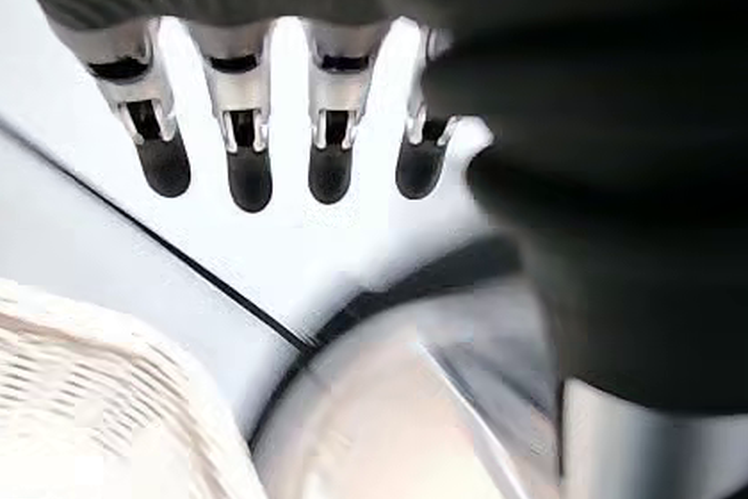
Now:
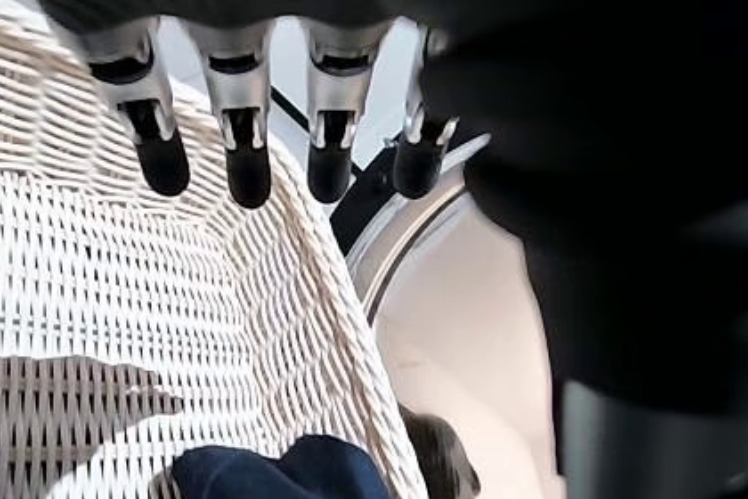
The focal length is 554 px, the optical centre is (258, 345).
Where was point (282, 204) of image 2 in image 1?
[170, 409]
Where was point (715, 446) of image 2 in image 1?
on the gripper
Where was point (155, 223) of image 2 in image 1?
[21, 443]
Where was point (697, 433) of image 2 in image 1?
on the gripper
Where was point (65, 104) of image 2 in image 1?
out of view
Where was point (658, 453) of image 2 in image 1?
on the gripper
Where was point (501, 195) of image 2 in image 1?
on the gripper
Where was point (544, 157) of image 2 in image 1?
on the gripper
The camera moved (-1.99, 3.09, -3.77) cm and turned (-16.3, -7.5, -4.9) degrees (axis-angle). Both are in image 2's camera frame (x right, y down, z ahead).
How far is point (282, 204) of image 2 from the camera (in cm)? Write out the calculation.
Same point in image 1: (170, 409)
Lens distortion: small
Without the rotation = (170, 409) rotated by (16.3, 7.5, 4.9) degrees = (245, 246)
Parallax in y = 246 - 204 = 42 px
Pixels from centre = 246 - 345 = -99 px
Depth = (focal length * move down - pixels from centre * move ahead) / parallax = (554 * 3.09 - (-99) * (-3.77)) / 42 = (1711.86 - 373.23) / 42 = 1338.63 / 42 = 31.9 cm
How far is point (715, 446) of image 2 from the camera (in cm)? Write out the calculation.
Same point in image 1: it moves with the camera, so can't triangulate
Depth by eye ~ 6.0 cm
